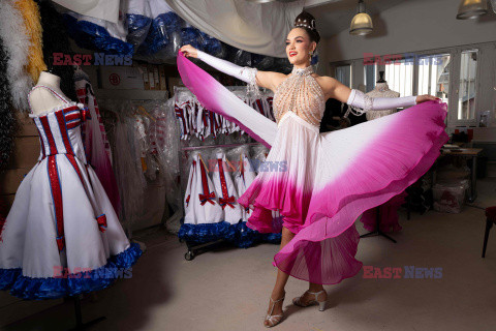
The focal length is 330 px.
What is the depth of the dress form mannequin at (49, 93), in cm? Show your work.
Opposite edges: (31, 114), (67, 97)
True size ≈ 19.7 cm
Apparent size = √((67 - 31)² + (114 - 97)²) = 40 px
Distance from the camera = focal length × true size / apparent size = 330 × 19.7 / 40 = 162.5 cm
